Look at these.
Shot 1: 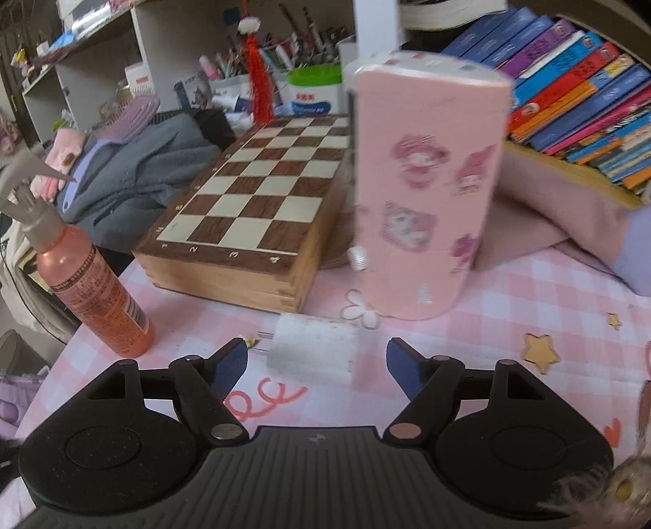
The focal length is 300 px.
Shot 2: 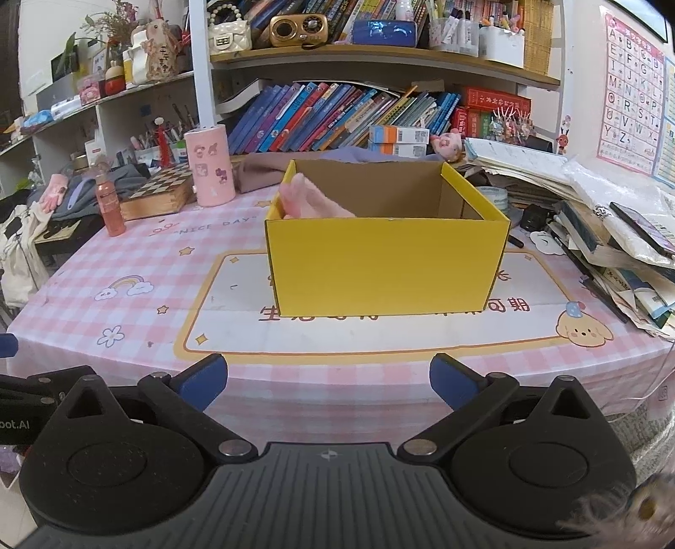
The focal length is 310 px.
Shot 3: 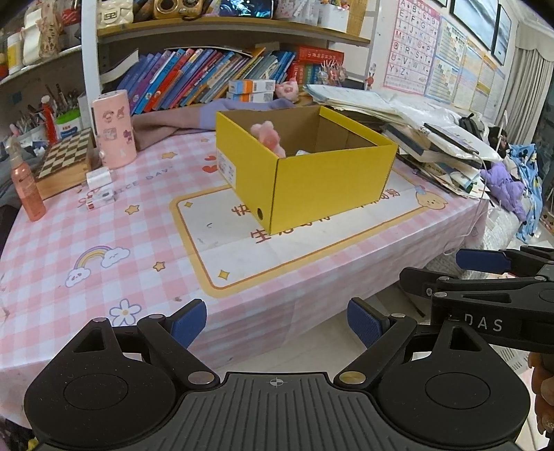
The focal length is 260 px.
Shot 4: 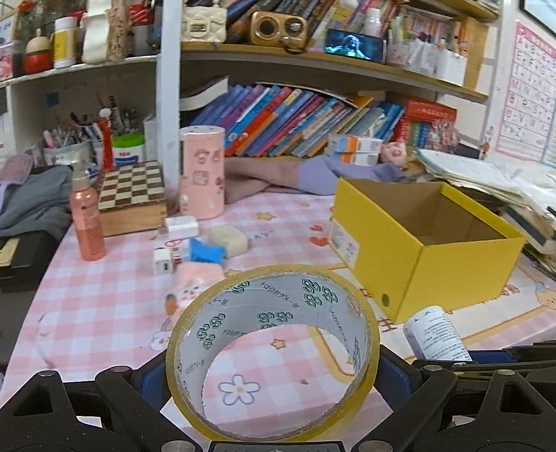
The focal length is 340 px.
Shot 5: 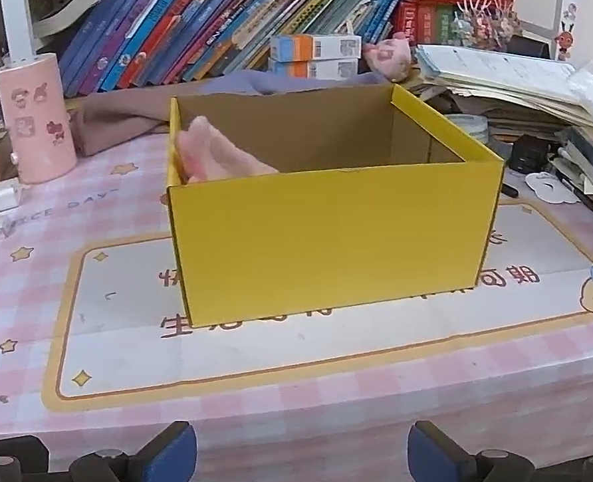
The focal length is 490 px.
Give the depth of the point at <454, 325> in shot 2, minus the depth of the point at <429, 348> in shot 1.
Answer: 0.135 m
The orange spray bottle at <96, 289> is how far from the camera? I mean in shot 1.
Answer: 0.158 m
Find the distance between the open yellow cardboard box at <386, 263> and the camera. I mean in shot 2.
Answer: 0.303 m
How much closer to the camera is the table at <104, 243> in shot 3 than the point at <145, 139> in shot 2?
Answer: 0.550 m
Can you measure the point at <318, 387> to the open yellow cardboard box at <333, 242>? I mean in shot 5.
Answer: 0.101 m
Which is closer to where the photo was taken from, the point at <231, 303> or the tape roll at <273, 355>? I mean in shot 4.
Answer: The point at <231, 303>
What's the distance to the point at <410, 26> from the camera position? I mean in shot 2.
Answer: 0.544 m
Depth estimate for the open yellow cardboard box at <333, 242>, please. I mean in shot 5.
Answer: 0.350 m
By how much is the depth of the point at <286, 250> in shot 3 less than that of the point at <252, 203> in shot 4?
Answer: 0.363 m
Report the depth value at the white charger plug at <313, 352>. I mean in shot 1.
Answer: 0.173 m
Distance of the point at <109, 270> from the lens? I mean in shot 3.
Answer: 0.285 m
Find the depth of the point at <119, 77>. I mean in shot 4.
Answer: 0.847 m
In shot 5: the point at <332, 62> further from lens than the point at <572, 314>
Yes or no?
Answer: Yes
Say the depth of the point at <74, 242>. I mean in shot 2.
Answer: 0.546 m
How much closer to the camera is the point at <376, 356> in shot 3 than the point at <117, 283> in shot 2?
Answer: 0.341 m
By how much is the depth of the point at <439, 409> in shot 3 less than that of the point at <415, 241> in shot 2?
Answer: 0.245 m
